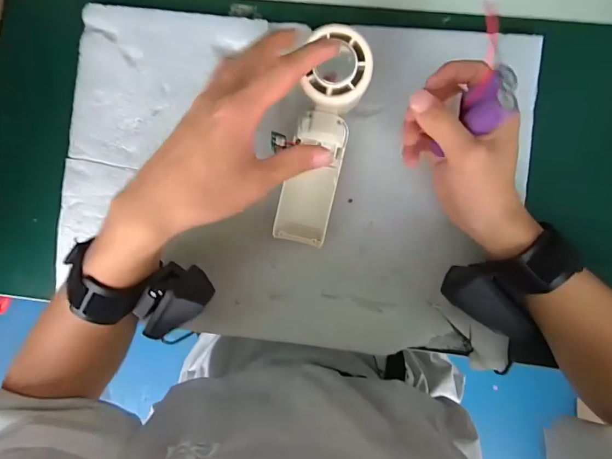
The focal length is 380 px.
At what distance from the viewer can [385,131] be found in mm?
321

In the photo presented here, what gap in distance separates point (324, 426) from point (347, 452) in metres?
0.028

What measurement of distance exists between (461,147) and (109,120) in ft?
0.979

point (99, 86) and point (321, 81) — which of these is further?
point (99, 86)

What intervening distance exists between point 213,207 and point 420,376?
350 mm

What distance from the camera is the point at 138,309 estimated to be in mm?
283

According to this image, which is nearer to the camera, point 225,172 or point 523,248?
point 225,172

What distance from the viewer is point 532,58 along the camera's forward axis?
315 millimetres

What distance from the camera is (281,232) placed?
12.52 inches

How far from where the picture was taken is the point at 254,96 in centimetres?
22.4

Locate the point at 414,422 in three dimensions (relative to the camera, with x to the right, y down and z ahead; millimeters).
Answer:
(91, 162, 320)

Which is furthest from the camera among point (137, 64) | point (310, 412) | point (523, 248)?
point (137, 64)

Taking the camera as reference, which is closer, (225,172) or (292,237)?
(225,172)

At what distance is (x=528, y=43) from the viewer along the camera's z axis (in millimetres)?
317

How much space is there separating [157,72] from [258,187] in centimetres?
18.3

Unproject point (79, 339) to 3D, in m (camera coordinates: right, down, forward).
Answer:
(-0.168, 0.081, 0.281)

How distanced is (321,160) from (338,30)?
103 millimetres

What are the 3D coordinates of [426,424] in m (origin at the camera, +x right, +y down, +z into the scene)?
(0.102, 0.165, 0.322)

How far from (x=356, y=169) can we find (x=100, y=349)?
25.0 centimetres

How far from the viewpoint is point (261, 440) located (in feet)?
0.897

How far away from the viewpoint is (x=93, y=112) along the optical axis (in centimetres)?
34.3

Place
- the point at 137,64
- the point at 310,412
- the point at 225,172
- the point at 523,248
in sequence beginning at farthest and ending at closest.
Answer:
1. the point at 137,64
2. the point at 310,412
3. the point at 523,248
4. the point at 225,172

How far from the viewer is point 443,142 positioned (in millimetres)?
255
